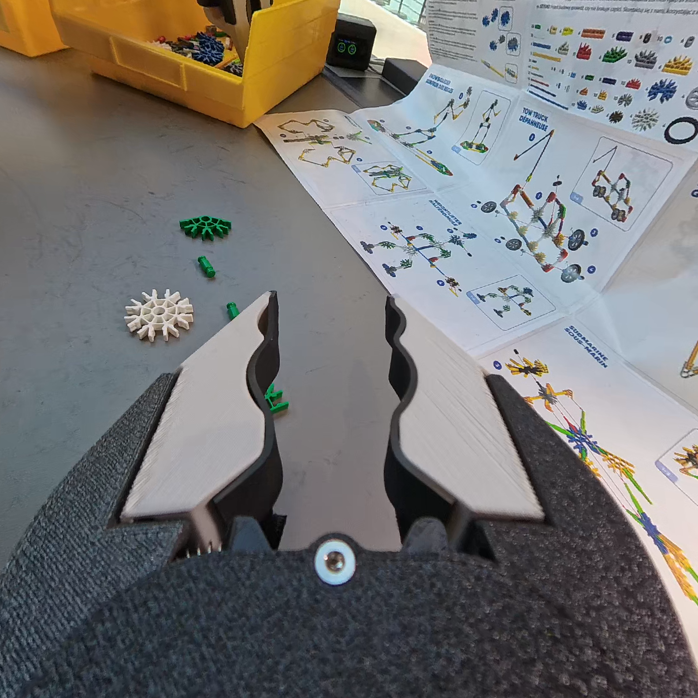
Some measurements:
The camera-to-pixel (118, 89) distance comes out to 364 millimeters.
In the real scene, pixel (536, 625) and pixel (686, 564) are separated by 237 millimeters, point to point.
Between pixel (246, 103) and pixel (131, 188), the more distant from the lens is pixel (246, 103).
